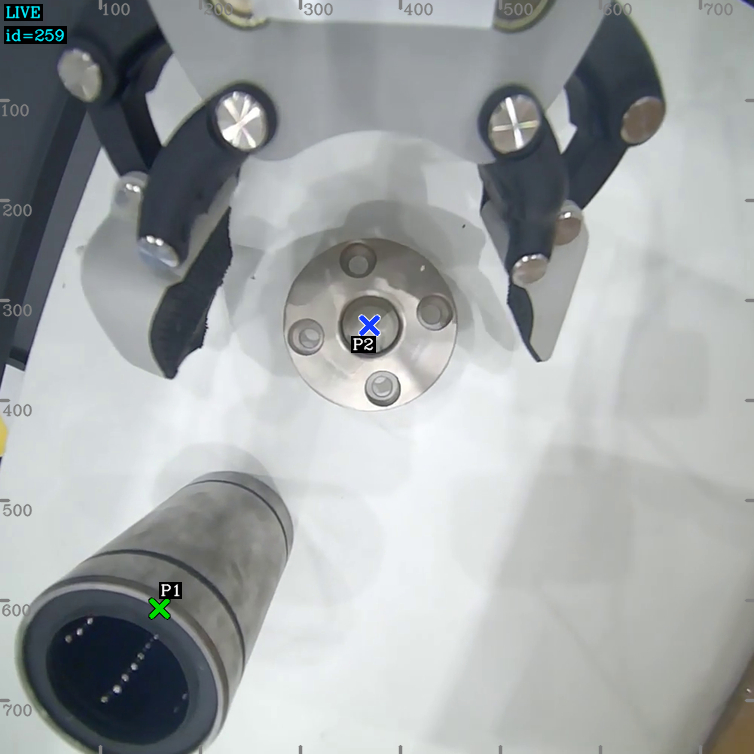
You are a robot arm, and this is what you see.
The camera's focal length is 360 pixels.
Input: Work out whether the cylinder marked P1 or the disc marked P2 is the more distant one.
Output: The disc.
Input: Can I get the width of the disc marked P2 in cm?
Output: 5.6 centimetres.
